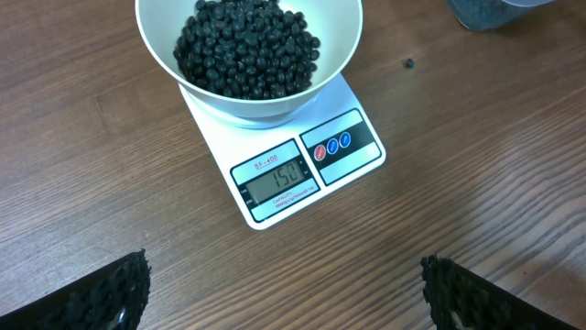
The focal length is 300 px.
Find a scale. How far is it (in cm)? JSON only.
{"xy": [289, 156], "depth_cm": 27.8}
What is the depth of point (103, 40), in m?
0.309
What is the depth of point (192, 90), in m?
0.199
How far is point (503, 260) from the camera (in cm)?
29.9
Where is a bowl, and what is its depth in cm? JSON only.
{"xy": [332, 15], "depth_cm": 26.5}
